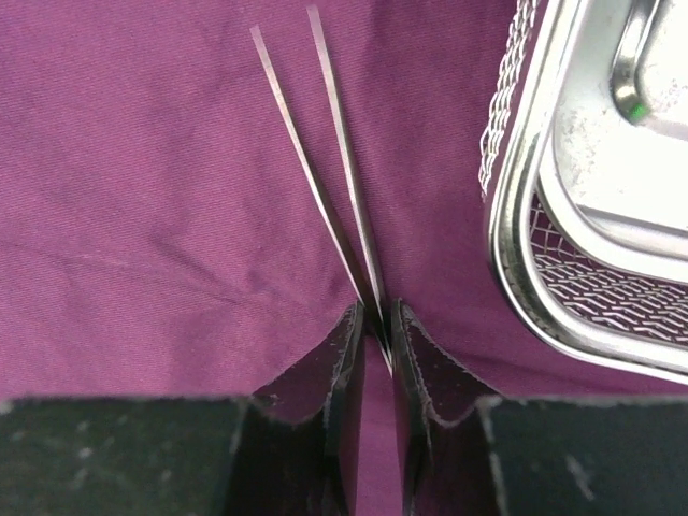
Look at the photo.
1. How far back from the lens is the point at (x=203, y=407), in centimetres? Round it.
3 cm from the camera.
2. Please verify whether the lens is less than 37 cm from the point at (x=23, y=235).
yep
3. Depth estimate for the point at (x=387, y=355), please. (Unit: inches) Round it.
Approximately 6 in.
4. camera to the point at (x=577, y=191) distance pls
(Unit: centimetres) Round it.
13 cm.
